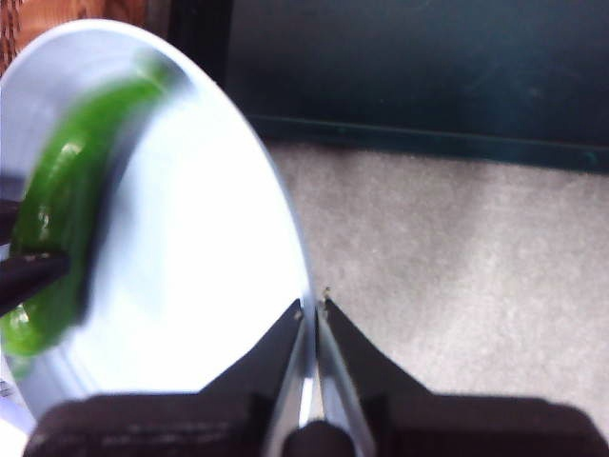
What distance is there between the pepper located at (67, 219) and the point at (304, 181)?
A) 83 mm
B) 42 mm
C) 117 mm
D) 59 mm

C

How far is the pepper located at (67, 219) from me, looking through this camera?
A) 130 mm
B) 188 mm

B

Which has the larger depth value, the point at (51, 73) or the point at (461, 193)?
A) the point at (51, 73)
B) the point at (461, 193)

B

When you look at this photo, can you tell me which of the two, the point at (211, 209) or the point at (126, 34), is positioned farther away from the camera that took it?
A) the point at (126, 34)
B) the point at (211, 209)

B

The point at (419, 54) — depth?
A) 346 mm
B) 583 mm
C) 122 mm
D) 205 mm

D

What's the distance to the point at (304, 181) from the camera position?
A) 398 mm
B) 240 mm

B

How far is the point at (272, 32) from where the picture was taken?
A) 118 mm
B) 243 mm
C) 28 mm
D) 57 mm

B

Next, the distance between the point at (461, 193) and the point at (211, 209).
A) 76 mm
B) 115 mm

B

